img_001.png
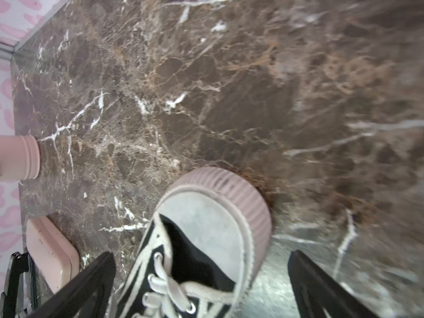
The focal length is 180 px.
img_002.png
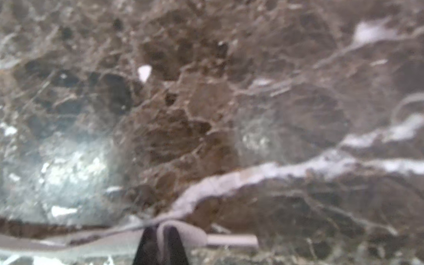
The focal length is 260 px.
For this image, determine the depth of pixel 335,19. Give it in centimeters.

Around 7.9 cm

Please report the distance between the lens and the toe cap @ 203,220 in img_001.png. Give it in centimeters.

Around 11.6 cm

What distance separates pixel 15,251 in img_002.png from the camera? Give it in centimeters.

Around 9.8 cm

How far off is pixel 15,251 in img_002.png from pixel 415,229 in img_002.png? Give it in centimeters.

Around 15.4 cm

